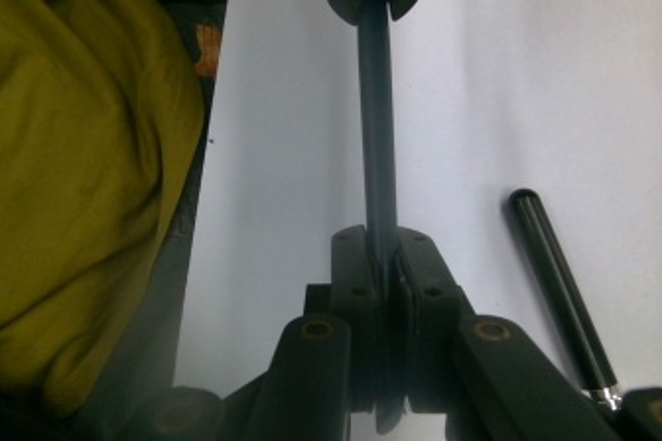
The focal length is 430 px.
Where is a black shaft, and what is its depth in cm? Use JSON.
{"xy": [550, 268], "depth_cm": 15.3}
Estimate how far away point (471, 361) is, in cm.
6.6
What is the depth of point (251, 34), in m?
0.192
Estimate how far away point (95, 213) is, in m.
0.238
